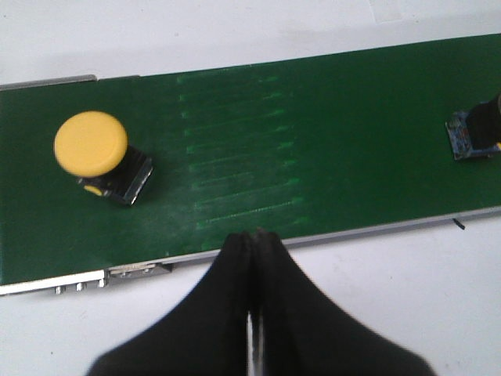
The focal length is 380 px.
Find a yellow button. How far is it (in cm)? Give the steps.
Position in the image: (91, 139)
Opposite edges: (90, 111), (90, 176)
Apparent size = 176 - 111 = 65 px
True size: about 3.8 cm
Distance from the camera = focal length * true size / apparent size = 380 * 3.8 / 65 = 22.2 cm
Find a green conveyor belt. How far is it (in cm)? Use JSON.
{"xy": [324, 144], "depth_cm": 29.7}
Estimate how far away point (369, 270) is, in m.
0.338
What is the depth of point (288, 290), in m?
0.082
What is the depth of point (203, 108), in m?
0.301
